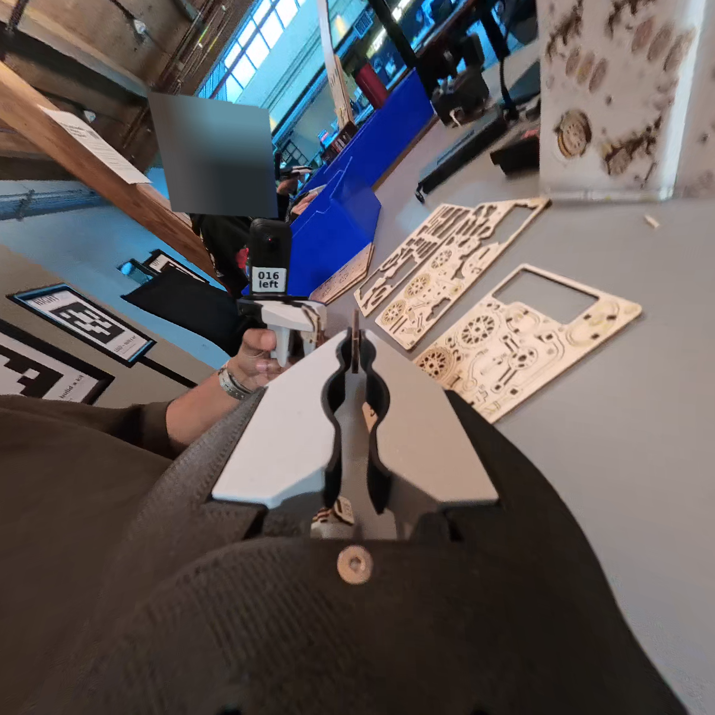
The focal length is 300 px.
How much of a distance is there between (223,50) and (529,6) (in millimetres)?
4999

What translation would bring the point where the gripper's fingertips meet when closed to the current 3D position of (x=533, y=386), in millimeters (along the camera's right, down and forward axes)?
(93, 30, 7)

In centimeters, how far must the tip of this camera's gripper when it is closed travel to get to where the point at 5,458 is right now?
35.2

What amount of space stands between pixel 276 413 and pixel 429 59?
4.077 meters

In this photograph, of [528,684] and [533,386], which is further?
[533,386]

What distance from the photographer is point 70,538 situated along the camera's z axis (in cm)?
24.8

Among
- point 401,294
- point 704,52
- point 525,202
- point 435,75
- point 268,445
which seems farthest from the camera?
point 435,75

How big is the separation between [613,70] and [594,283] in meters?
0.111

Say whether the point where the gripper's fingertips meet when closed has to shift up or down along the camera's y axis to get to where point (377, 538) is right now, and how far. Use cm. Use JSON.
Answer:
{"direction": "down", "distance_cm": 12.1}

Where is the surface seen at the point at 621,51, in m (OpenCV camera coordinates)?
(0.134, -0.155, 0.152)

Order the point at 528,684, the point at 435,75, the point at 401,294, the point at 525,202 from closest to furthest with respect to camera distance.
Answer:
1. the point at 528,684
2. the point at 525,202
3. the point at 401,294
4. the point at 435,75

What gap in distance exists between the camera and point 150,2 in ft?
12.433

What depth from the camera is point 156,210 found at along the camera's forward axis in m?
1.687

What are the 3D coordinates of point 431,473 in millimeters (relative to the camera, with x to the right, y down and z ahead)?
(17, 27, 69)

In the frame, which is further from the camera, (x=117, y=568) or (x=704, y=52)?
(x=704, y=52)

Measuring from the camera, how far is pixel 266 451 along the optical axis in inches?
2.91

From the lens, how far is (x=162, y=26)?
4229 millimetres

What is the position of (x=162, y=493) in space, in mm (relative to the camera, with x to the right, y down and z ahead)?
(-42, 29, 64)

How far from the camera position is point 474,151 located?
16.18 inches

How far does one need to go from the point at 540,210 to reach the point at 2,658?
1.580 ft

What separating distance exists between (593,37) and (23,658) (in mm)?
495

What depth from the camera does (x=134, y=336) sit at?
1.031m

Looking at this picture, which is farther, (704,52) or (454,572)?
(704,52)

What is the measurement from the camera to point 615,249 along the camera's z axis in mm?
174

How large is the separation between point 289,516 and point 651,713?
0.057 metres

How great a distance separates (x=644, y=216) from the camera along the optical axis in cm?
17.3

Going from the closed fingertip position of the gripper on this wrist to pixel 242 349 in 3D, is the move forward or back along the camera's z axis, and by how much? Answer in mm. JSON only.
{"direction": "forward", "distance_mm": 187}
